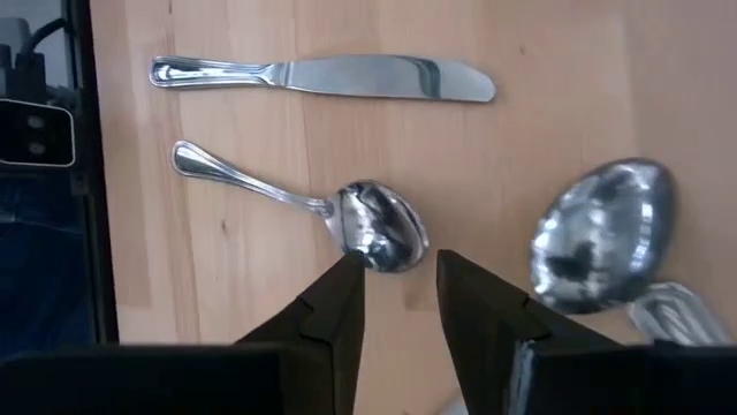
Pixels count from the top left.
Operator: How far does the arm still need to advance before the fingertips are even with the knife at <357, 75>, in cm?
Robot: 8.7 centimeters in the pointing direction.
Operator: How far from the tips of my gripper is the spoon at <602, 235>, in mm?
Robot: My estimate: 71 millimeters.
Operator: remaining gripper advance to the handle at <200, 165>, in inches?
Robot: About 4.8 inches along the axis.
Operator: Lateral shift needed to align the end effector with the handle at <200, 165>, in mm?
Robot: Roughly 111 millimeters to the left.
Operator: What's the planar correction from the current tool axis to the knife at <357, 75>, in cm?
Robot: Move the gripper 1.6 centimeters to the left and 5.2 centimeters up.
